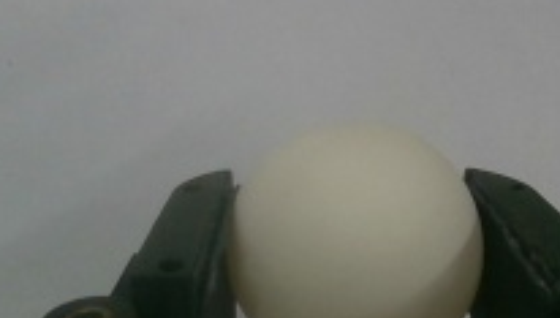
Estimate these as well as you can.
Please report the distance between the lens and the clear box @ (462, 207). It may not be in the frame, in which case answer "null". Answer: null
